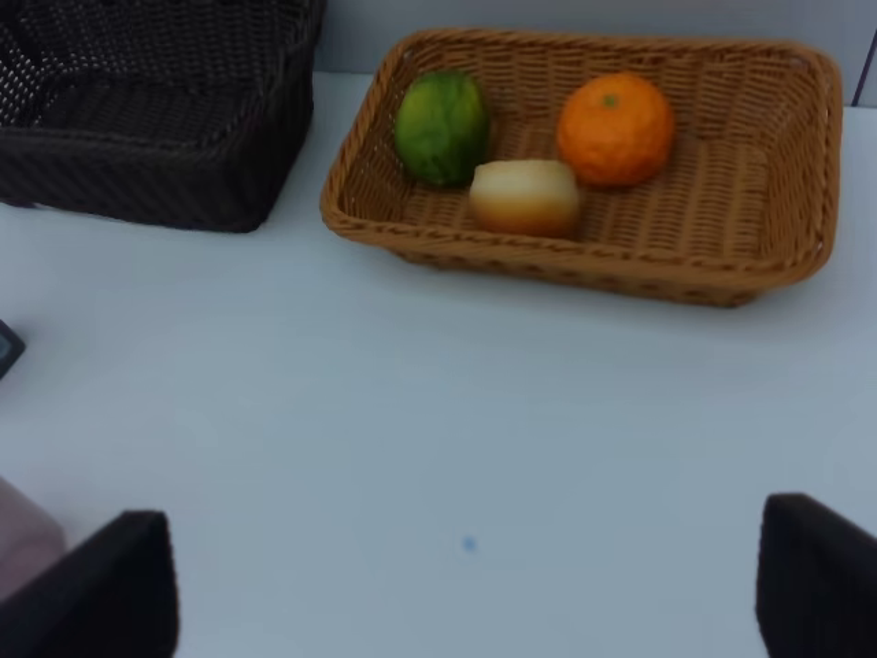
Input: From the wrist camera, does the tan basket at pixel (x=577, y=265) show up left or right of the gripper? Answer in JSON.
Output: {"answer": "right"}
Input: How far are the pincers' tips from the cup? Give it in cm. A rough figure will do. Answer in JSON.
Output: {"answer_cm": 39}
Input: Moving forward 21 centimetres along where it's aimed, does the hand stay short of the tan basket? Answer in JSON.
Output: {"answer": true}
